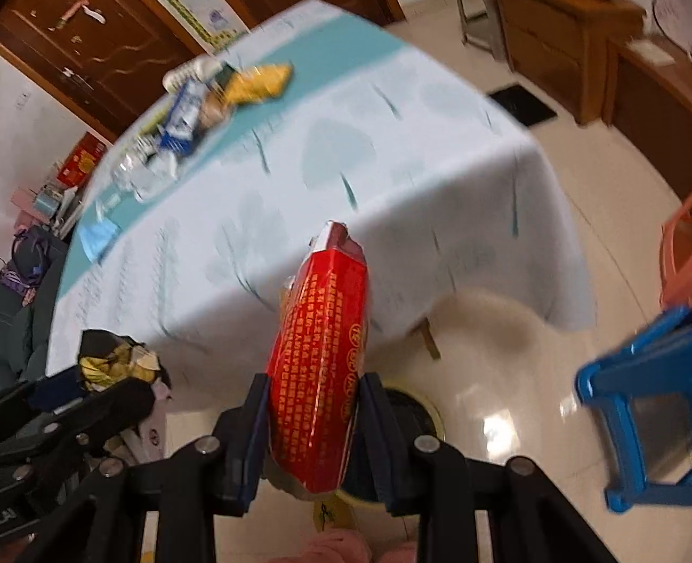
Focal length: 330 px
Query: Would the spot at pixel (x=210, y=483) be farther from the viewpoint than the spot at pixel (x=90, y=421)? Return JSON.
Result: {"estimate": false}
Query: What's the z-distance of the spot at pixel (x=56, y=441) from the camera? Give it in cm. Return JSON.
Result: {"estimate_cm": 6.8}
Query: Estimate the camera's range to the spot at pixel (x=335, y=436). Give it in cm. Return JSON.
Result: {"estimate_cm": 9.9}
